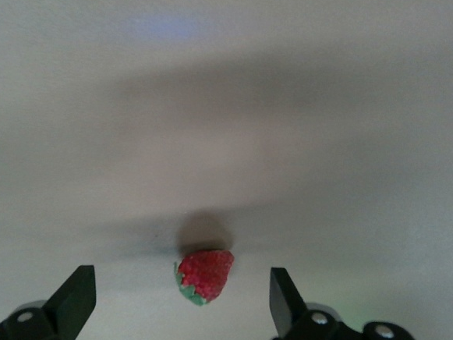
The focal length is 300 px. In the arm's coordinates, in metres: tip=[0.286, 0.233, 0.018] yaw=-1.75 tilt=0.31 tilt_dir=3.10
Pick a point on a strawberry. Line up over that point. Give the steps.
Strawberry: at (202, 272)
Spot straight below the gripper: (185, 257)
Error right in the picture ≈ 0.009 m
Error up in the picture ≈ -0.005 m
Picture right, in the arm's axes = (cos(yaw), sin(yaw)) = (cos(-1.75), sin(-1.75)) = (-0.178, -0.984)
Picture up, in the arm's axes = (-sin(yaw), cos(yaw)) = (0.984, -0.178)
Move = error right · picture right + error up · picture up = 0.009 · (-0.178, -0.984) + (-0.005) · (0.984, -0.178) = (-0.007, -0.008) m
Target = tip + move = (0.286, 0.233) + (-0.007, -0.008) = (0.279, 0.225) m
Distance to move = √((-0.007)² + (-0.008)²) = 0.011 m
Lined up already (within 0.02 m)? 0.011 < 0.02, so yes
